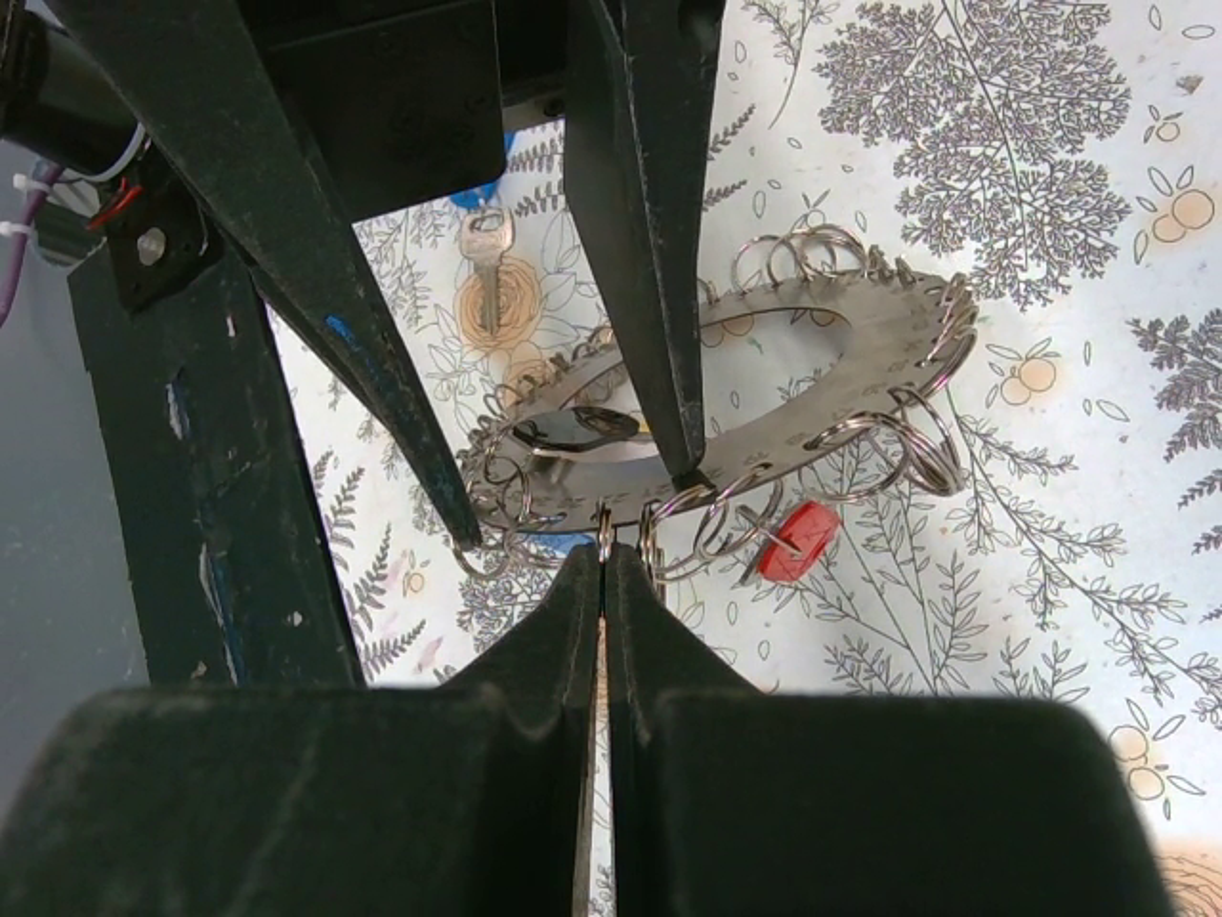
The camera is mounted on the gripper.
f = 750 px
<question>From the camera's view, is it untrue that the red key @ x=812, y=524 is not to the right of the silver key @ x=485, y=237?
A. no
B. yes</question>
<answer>B. yes</answer>
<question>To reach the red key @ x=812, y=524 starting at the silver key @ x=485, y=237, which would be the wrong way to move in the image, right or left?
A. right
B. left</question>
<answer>B. left</answer>
